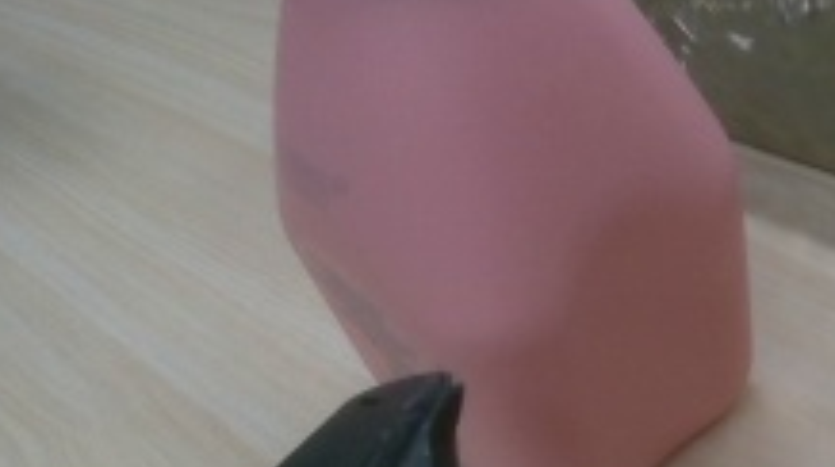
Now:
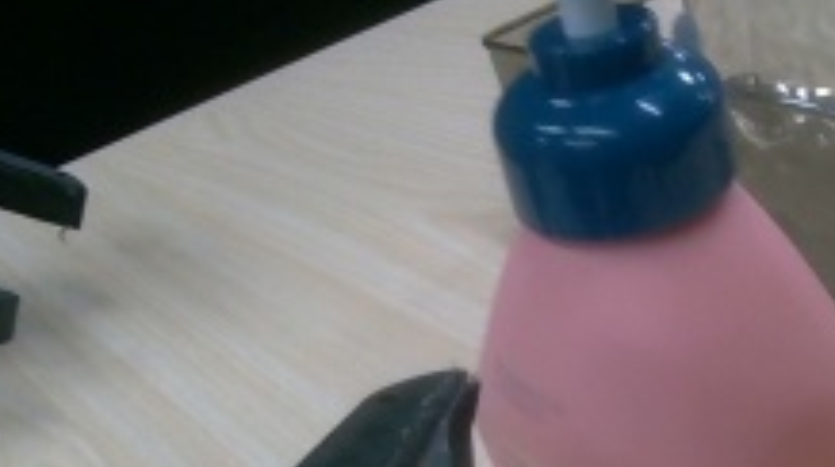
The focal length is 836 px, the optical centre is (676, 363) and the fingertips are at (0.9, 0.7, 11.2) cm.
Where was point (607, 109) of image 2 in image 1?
out of view
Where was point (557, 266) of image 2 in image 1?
[324, 4]
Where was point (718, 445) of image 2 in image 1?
[535, 229]
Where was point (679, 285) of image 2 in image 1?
[473, 20]
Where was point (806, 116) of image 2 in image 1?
out of view
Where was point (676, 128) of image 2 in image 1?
out of view
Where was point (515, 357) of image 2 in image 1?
[293, 130]
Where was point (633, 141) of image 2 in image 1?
out of view
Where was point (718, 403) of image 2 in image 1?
[531, 177]
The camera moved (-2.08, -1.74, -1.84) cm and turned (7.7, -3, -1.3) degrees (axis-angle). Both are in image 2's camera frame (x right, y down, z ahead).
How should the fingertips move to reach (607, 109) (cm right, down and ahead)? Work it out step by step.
Match in image 1: out of view, so can't triangulate
Depth: about 12.1 cm
Right of the camera = (x - centre x) * depth / focal length = (607 - 676) * 12.1 / 836 = -1.0 cm
Down from the camera = (y - centre y) * depth / focal length = (109 - 363) * 12.1 / 836 = -3.7 cm
From the fingertips = (right, down, depth) - fingertips = (-1.0, -3.7, 12.1) - (0.9, 0.7, 11.2) = (-1.9, -4.4, 0.9) cm
Between the fingers? no
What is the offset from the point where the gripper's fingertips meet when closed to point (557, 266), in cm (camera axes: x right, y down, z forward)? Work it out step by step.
Match in image 1: (324, 4)
Lens distortion: small
With the camera's turn undone = (324, 4) rotated by (-7.7, 3, 1.3) degrees = (396, 129)
Parallax in x = 396 - 557 = -161 px
Pixels from centre = 396 - 676 = -280 px
Depth = (focal length * move right - pixels from centre * move ahead) / parallax = (836 * (-2.08) - (-280) * (-1.84)) / (-161) = (-1738.88 - 515.2) / (-161) = -2254.08 / (-161) = 14.0 cm
Right of the camera = (x - centre x) * depth / focal length = (557 - 676) * 14.0 / 836 = -2.0 cm
Down from the camera = (y - centre y) * depth / focal length = (266 - 363) * 14.0 / 836 = -1.6 cm
From the fingertips = (right, down, depth) - fingertips = (-2.0, -1.6, 14.0) - (0.9, 0.7, 11.2) = (-2.9, -2.3, 2.8) cm
Between the fingers? no
